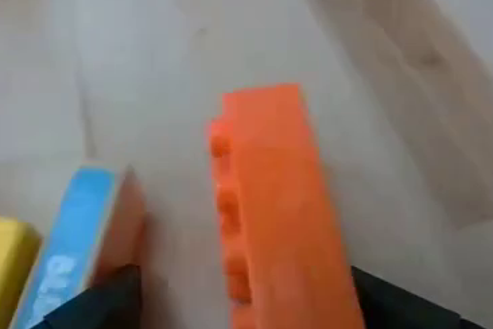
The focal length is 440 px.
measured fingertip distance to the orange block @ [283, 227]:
1.0 inches.
